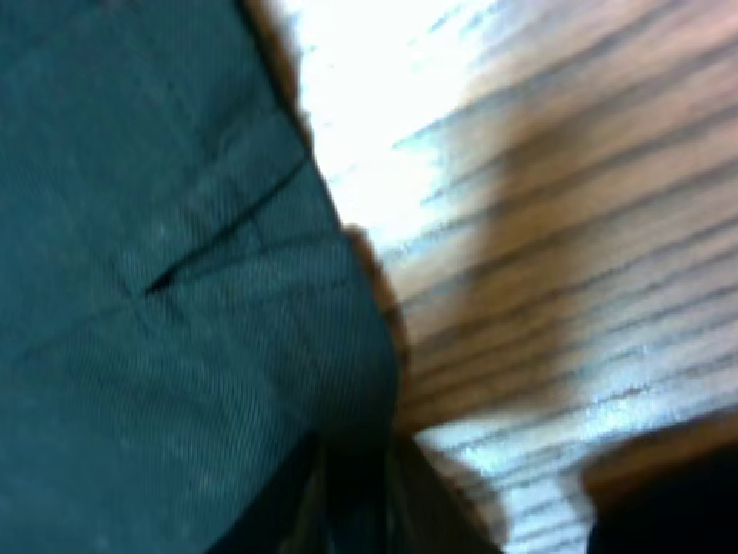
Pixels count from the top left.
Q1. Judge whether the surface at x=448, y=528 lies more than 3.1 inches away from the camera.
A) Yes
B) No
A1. B) No

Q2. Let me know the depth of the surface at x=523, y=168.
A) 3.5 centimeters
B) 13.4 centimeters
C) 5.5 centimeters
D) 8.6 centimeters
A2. D) 8.6 centimeters

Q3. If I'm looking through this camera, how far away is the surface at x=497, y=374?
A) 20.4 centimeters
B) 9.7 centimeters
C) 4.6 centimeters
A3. B) 9.7 centimeters

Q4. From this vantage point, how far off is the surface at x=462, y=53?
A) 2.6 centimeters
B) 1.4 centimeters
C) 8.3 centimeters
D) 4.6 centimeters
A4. C) 8.3 centimeters

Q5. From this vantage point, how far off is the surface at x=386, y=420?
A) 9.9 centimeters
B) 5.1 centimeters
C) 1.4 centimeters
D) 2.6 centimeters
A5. A) 9.9 centimeters

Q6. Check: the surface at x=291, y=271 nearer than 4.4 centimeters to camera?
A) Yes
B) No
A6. B) No

